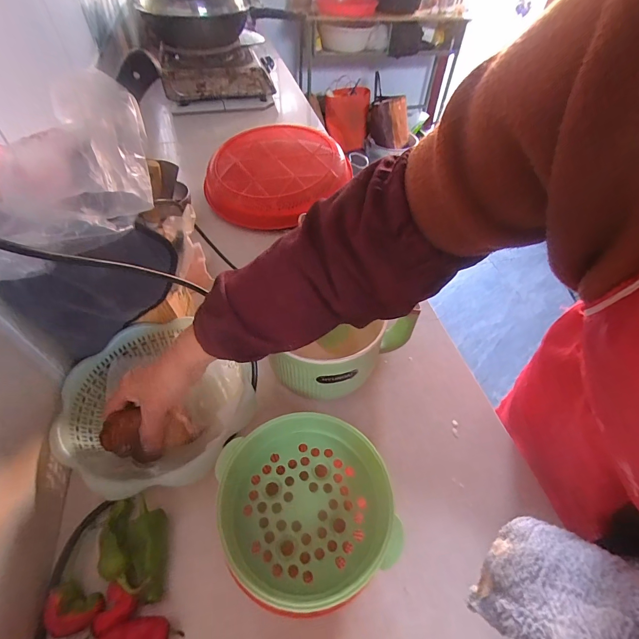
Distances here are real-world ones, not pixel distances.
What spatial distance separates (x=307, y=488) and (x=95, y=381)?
331 millimetres

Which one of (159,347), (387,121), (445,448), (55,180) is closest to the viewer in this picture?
(55,180)

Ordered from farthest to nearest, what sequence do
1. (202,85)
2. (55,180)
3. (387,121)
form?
(387,121) > (202,85) > (55,180)

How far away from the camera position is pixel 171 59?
44.67 inches

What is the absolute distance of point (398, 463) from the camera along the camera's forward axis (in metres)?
0.45

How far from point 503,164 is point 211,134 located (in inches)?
46.74

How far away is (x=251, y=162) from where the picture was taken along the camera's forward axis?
0.75 meters

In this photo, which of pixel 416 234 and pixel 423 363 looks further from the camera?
pixel 423 363

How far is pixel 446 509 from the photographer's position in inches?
16.76

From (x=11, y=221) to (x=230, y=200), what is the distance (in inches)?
17.88

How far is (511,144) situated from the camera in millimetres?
178

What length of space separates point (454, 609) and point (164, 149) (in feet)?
4.37

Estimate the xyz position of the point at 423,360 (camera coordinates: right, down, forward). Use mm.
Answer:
(171, 67, 564)

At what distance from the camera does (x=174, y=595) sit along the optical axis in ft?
1.22

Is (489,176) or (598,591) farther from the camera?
(598,591)

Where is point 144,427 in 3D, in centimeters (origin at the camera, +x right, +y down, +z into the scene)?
(-20.0, 12.4, 39.9)

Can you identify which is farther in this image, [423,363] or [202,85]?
[202,85]

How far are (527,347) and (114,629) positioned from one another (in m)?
1.45

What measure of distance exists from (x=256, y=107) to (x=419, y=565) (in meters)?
1.36

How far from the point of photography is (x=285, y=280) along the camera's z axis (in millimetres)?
314

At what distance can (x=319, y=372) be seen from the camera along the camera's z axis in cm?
42.0

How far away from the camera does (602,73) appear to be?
5.16 inches

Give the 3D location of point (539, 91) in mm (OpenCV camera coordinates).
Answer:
(99, -103, 156)
